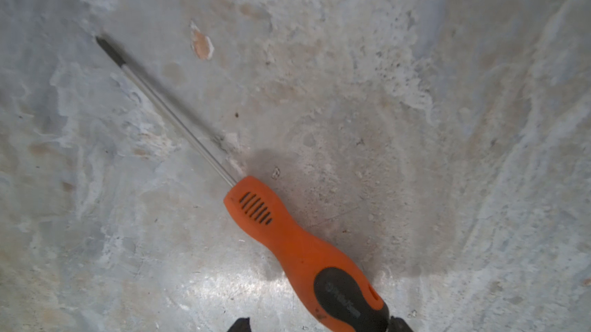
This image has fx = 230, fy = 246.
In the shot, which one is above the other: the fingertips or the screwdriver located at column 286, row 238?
the screwdriver located at column 286, row 238
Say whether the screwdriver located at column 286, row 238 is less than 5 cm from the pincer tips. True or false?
true
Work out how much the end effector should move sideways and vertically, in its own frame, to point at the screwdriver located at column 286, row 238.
left: 1.3 cm / up: 2.9 cm
